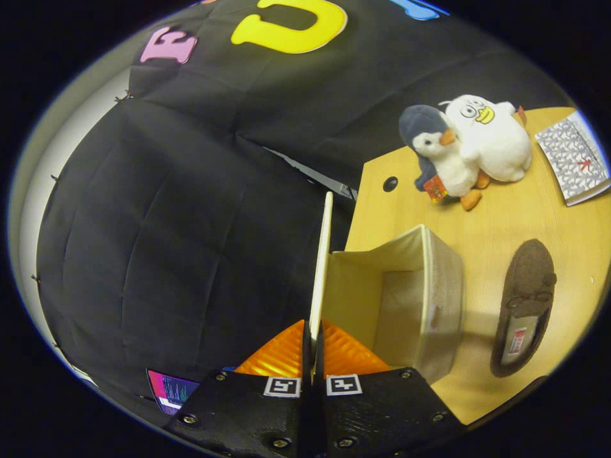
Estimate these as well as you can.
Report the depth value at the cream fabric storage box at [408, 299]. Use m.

0.358 meters

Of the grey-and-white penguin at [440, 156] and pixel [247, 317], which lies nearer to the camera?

The grey-and-white penguin at [440, 156]

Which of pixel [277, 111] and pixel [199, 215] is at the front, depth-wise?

Pixel [277, 111]

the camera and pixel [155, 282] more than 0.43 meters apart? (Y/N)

Y

